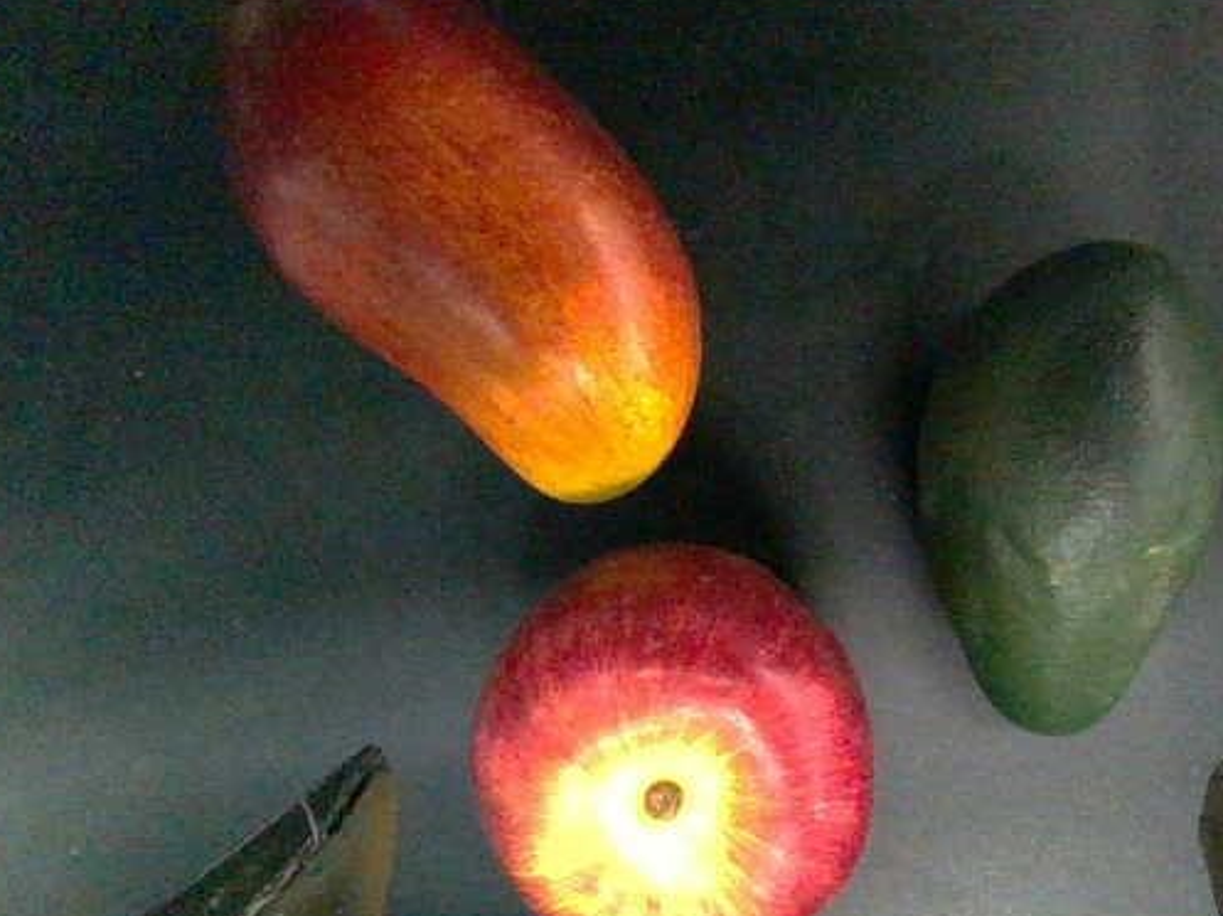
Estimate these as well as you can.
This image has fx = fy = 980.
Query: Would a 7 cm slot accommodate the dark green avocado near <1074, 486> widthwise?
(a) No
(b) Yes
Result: (b) Yes
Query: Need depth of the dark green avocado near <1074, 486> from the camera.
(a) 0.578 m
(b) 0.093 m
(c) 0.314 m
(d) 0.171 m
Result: (d) 0.171 m
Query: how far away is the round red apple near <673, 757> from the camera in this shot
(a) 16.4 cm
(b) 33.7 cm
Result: (a) 16.4 cm
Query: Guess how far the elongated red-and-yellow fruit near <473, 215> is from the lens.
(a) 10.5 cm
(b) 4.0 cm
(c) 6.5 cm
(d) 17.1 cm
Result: (d) 17.1 cm
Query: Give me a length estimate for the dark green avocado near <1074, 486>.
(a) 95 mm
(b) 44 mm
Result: (a) 95 mm
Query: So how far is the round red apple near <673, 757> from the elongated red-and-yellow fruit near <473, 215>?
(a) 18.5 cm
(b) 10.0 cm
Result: (b) 10.0 cm
